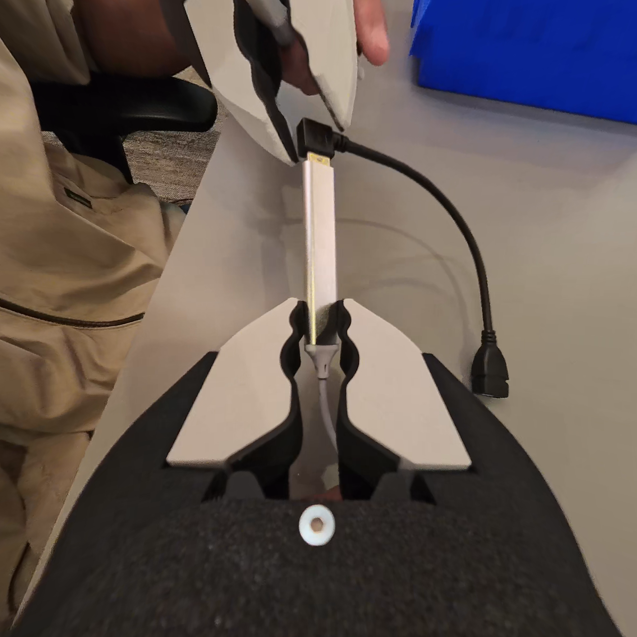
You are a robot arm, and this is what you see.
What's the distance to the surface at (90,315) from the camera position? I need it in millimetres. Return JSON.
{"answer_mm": 272}
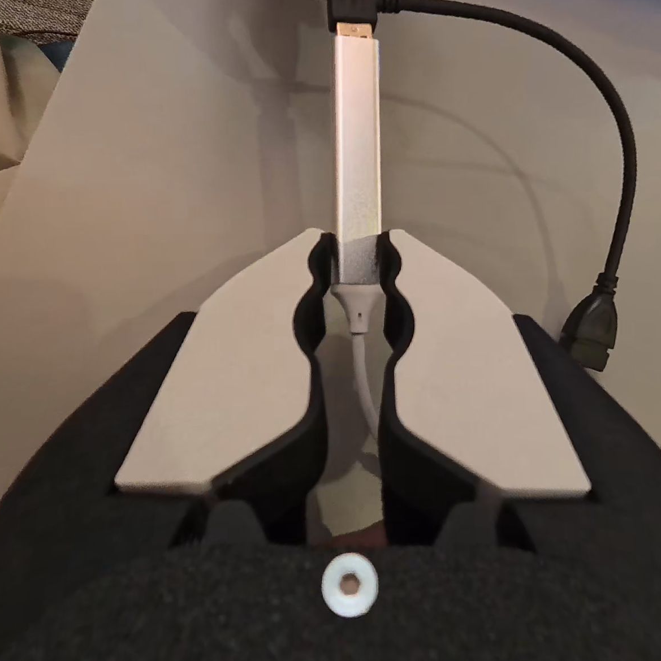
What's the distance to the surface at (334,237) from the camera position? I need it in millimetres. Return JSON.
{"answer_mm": 142}
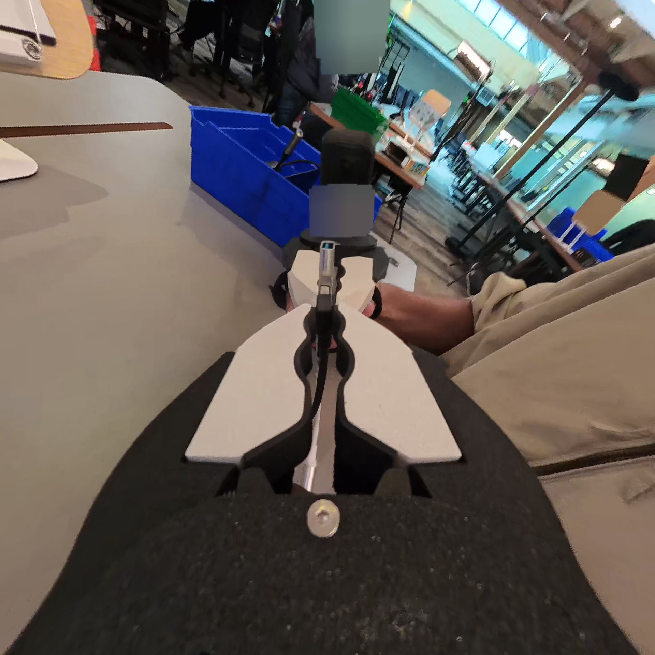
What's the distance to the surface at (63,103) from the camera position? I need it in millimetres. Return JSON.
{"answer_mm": 419}
